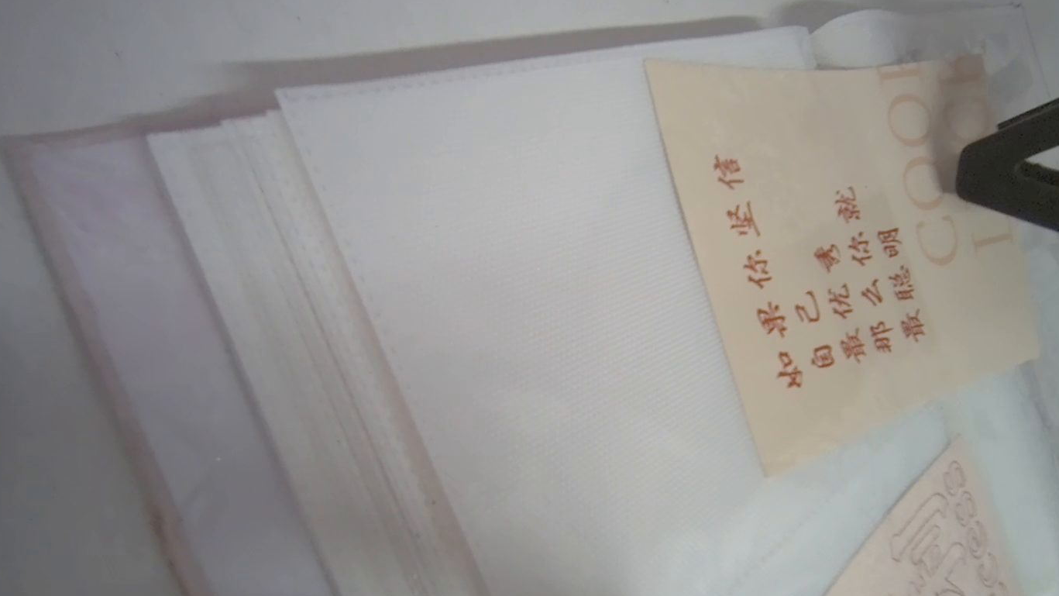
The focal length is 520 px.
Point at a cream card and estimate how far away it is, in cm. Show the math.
Location: (868, 290)
Edge pixels: (814, 71), (900, 413)
Apparent size = sqrt((900 - 814)^2 + (413 - 71)^2) = 353 px
Physical size: about 10.4 cm
Distance = focal length * physical size / apparent size = 520 * 10.4 / 353 = 15.3 cm
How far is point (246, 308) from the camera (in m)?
0.098
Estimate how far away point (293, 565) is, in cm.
10.0
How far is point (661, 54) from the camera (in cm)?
14.4
